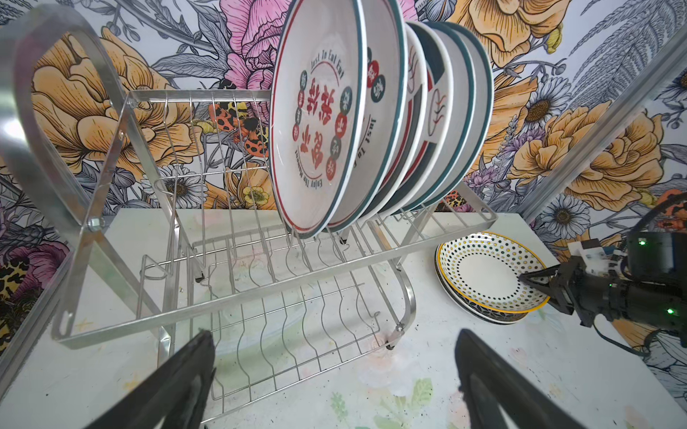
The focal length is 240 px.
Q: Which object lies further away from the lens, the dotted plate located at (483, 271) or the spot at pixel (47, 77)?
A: dotted plate located at (483, 271)
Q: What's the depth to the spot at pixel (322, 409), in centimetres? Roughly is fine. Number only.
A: 38
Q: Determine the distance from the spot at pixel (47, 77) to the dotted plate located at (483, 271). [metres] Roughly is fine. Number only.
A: 0.87
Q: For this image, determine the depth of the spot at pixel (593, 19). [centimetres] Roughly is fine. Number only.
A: 46
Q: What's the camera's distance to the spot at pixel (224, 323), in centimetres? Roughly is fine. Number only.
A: 43
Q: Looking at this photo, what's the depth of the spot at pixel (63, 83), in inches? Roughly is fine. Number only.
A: 14
